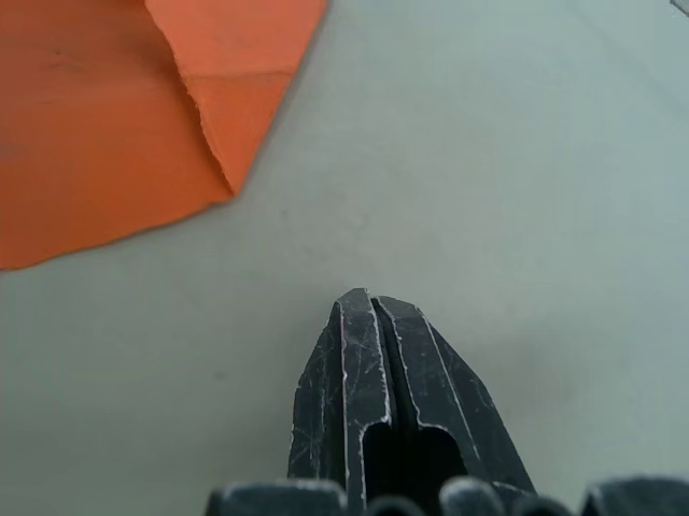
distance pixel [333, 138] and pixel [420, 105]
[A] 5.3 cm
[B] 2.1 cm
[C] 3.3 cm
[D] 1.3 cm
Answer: [C] 3.3 cm
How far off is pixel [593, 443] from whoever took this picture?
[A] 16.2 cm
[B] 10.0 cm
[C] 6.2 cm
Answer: [B] 10.0 cm
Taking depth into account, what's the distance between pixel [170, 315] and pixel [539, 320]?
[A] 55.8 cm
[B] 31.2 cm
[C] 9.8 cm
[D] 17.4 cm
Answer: [C] 9.8 cm
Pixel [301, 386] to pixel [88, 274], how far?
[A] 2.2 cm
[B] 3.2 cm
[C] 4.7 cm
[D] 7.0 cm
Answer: [D] 7.0 cm
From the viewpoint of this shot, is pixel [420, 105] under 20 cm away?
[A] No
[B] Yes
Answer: [B] Yes
